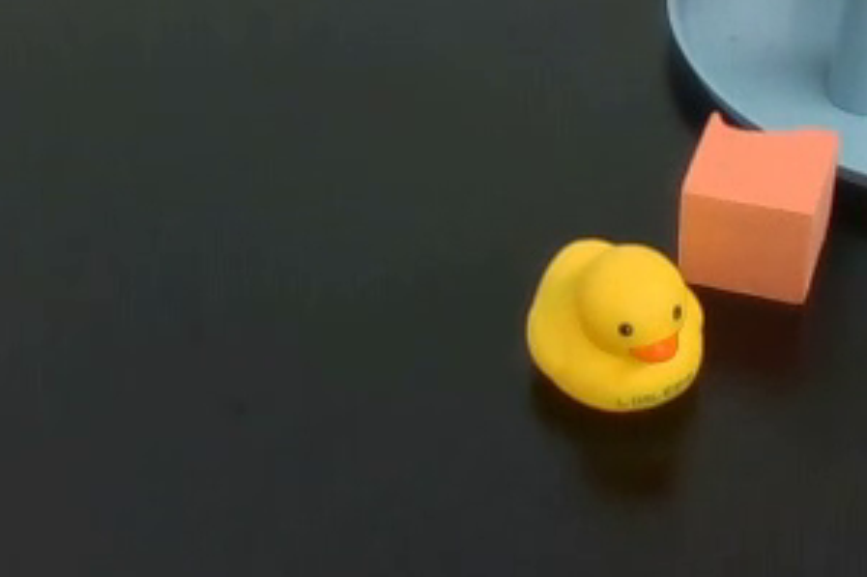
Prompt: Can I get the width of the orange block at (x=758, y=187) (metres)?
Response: About 0.04 m

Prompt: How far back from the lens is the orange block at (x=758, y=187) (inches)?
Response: About 19 in

